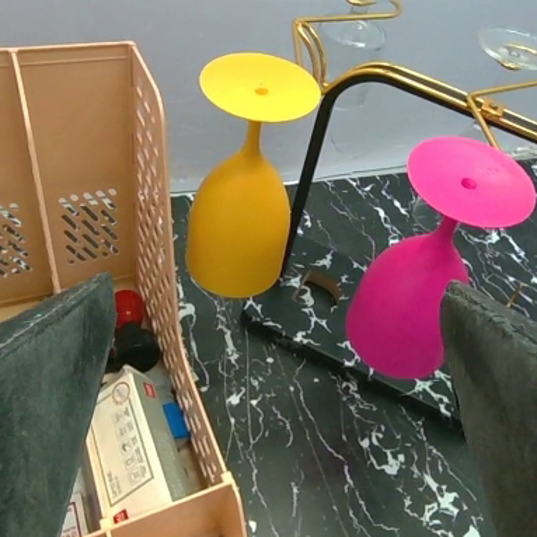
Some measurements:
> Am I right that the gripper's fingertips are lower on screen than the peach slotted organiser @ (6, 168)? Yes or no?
Yes.
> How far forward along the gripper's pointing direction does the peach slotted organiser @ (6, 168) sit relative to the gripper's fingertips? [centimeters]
About 22.3 centimeters along the axis.
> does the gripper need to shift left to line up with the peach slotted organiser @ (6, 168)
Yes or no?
Yes
